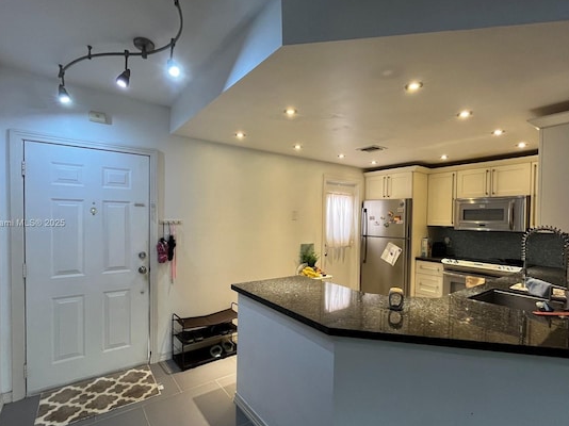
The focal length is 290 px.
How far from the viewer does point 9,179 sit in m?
2.06

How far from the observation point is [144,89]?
2.47 metres

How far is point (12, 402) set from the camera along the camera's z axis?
2035 mm

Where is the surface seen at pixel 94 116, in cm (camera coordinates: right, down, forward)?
(-165, -83, 244)

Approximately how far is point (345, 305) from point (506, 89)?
1650mm

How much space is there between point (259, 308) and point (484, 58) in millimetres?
1852

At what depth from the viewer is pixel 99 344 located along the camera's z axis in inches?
95.9

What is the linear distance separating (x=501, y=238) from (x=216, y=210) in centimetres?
373

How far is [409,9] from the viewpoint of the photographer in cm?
133

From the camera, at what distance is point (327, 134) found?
2.89 meters

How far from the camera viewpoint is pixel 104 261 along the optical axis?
8.08 ft

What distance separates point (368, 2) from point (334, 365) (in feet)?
5.46

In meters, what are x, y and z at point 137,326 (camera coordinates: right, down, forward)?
(-1.40, 1.08, 2.63)

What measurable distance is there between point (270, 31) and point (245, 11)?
0.79ft

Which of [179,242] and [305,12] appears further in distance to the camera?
[179,242]

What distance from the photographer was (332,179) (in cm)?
438

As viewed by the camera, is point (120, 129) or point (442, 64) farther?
point (120, 129)

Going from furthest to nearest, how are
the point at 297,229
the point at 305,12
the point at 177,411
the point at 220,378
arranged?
the point at 297,229 > the point at 220,378 > the point at 177,411 > the point at 305,12

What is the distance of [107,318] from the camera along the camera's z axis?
247 centimetres

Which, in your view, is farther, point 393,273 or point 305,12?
point 393,273

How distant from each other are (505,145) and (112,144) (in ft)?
13.0

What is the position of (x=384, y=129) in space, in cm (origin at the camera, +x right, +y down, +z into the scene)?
(89, -75, 270)

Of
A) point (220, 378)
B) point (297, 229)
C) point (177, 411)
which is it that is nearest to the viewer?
point (177, 411)
